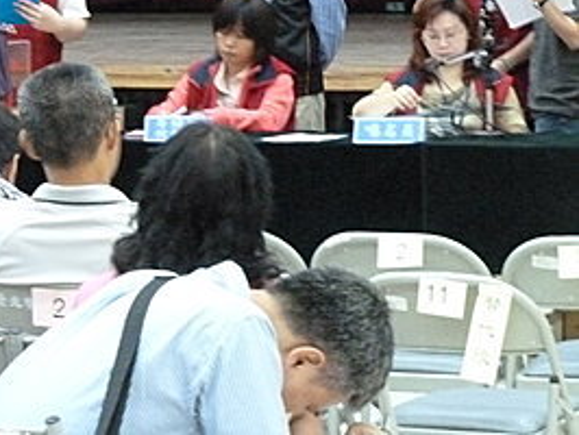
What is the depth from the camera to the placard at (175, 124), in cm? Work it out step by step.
Edges: (143, 122), (203, 120)
Actual span across the view: about 19.3 cm
Span in pixels = sqrt((203 - 143)^2 + (122 - 120)^2) = 60 px
Focal length: about 3730 px
Depth = focal length * actual span / span in pixels = 3730 * 19.3 / 60 = 1199.8 cm
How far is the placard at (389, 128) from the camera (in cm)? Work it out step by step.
Edges: (352, 131), (426, 129)
Actual span across the view: about 23.7 cm
Span in pixels = sqrt((426 - 352)^2 + (131 - 129)^2) = 74 px
Depth = focal length * actual span / span in pixels = 3730 * 23.7 / 74 = 1194.6 cm
